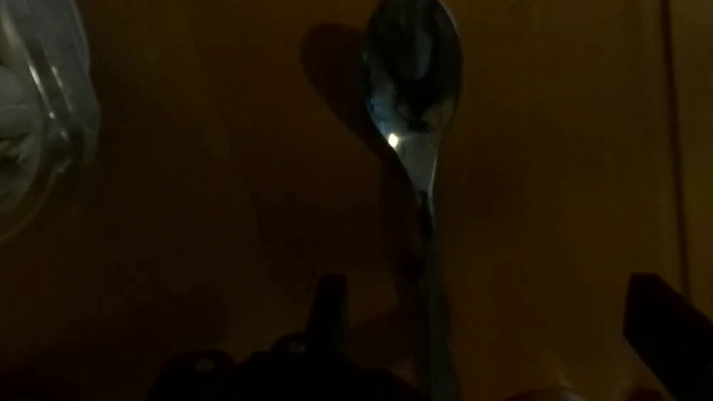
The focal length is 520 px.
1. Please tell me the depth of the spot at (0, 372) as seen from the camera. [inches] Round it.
8 in.
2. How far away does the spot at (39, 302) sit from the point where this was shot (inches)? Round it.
8 in.
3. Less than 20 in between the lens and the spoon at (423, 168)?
Yes.
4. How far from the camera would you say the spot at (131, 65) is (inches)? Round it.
7 in.
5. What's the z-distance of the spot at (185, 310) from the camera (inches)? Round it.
8 in.
